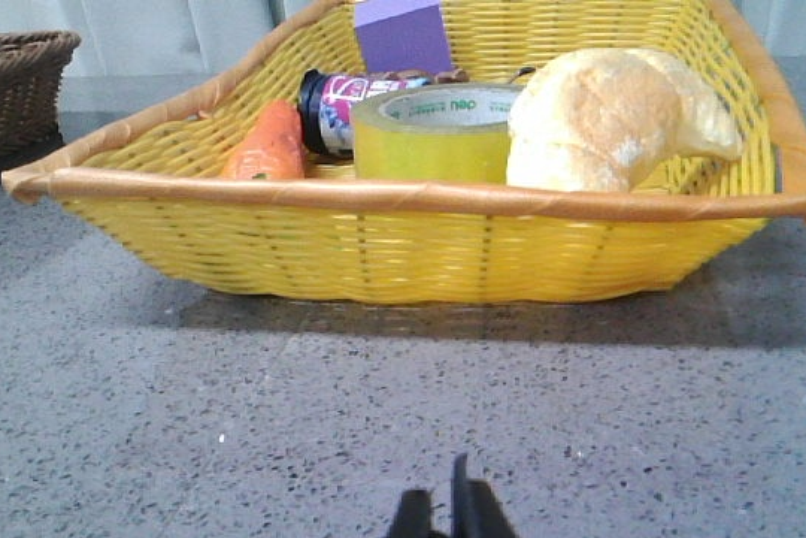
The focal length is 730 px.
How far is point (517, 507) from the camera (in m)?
0.21
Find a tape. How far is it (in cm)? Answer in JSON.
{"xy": [432, 135], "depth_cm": 32.2}
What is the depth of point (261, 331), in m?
0.30
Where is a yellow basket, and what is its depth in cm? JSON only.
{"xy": [409, 248], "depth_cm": 27.9}
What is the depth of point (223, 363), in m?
0.28
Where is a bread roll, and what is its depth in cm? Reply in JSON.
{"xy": [618, 120], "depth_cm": 27.9}
